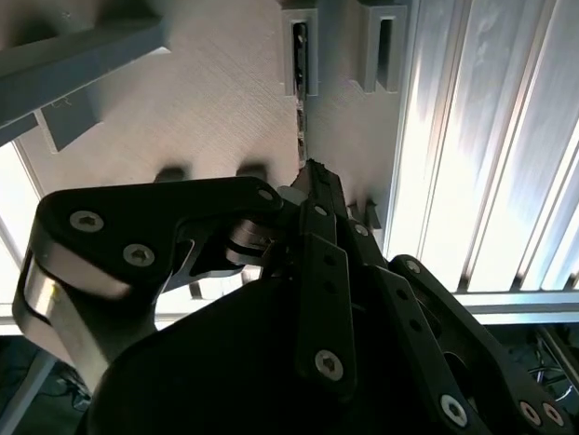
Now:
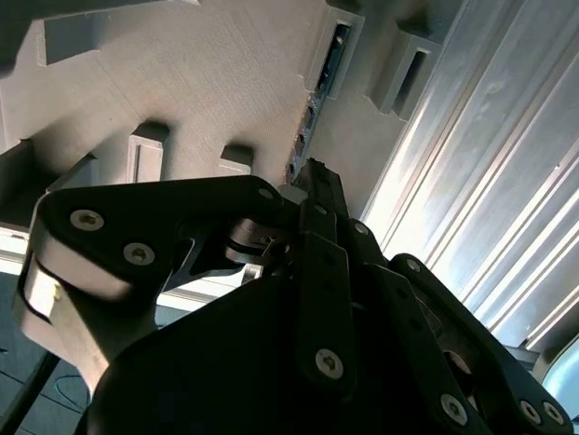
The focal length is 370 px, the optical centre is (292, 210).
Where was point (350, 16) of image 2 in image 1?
[303, 12]
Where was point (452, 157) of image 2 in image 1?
[466, 110]
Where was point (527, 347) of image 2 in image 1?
out of view
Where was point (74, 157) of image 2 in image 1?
hidden
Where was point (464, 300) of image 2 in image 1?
[534, 253]
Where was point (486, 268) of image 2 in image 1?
[548, 213]
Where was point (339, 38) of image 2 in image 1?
[299, 37]
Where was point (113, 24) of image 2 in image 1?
[106, 96]
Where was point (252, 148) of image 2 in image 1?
[263, 165]
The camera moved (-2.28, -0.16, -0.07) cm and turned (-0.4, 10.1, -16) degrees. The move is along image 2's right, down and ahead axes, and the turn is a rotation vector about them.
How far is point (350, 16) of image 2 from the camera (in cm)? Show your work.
Match in image 1: (303, 12)
Lens distortion: small
With the camera's turn undone = (303, 12) rotated by (0.4, -10.1, 16) degrees = (293, 11)
Shift in x = 293 − 350 = -57 px
Pixels from centre = 293 − 292 = 1 px
Depth = (focal length × move right − pixels from centre × move ahead) / shift = (370 × (-2.28) − 1 × (-0.07)) / (-57) = (-843.6 − (-0.07)) / (-57) = -843.53 / (-57) = 14.8 cm
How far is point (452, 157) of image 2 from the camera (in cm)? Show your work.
Match in image 1: (466, 110)
Lens distortion: small
With the camera's turn undone = (466, 110) rotated by (0.4, -10.1, 16) degrees = (412, 154)
Shift in x = 412 − 452 = -40 px
Pixels from centre = 412 − 292 = 120 px
Depth = (focal length × move right − pixels from centre × move ahead) / shift = (370 × (-2.28) − 120 × (-0.07)) / (-40) = (-843.6 − (-8.4)) / (-40) = -835.2 / (-40) = 20.9 cm
